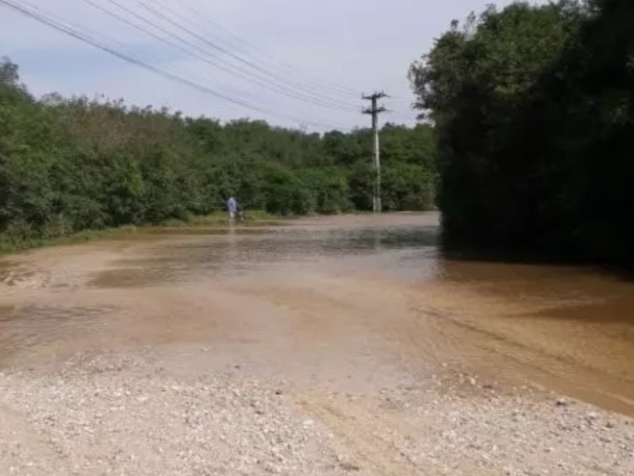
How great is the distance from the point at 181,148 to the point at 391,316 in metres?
37.5

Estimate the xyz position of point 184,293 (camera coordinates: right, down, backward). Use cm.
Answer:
(-263, 111, -1746)

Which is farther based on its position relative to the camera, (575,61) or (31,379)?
(575,61)

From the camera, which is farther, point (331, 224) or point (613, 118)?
point (331, 224)

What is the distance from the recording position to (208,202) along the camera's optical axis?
2076 inches

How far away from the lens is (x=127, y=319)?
47.3 feet

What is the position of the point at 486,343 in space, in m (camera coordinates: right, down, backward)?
(2.26, 1.40, -11.87)

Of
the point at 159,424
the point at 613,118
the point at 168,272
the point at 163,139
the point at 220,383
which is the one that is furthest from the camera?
the point at 163,139

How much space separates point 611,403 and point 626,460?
2.22m

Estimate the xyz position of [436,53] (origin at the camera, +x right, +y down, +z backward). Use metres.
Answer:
(4.23, -6.55, -31.46)

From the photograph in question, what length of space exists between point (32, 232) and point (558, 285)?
2137 cm

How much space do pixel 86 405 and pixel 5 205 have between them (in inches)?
965

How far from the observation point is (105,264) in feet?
78.8

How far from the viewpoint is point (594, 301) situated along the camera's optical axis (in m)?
15.7

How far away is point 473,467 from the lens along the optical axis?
627 centimetres

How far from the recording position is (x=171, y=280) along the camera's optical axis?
19.8 metres

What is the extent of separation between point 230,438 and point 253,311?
8039mm

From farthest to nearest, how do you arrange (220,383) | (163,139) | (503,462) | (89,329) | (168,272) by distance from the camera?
(163,139), (168,272), (89,329), (220,383), (503,462)

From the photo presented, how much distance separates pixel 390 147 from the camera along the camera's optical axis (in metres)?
79.8

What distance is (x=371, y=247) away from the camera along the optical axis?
96.4ft

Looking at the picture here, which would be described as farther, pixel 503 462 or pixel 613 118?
pixel 613 118

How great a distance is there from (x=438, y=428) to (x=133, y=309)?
9168mm

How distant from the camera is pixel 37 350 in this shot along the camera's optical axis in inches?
472
